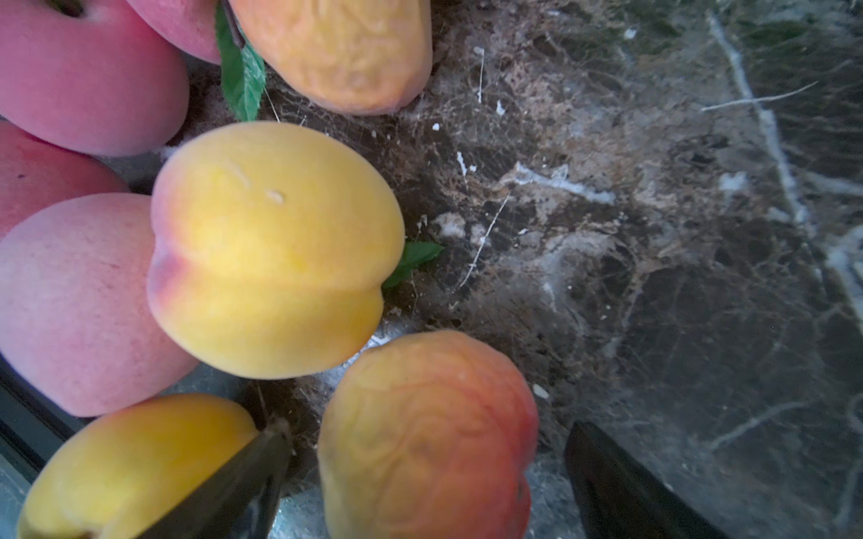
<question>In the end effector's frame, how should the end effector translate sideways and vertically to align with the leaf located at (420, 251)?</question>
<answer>Left 0.5 cm, then up 3.5 cm</answer>
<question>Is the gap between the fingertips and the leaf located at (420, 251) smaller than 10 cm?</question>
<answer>Yes</answer>
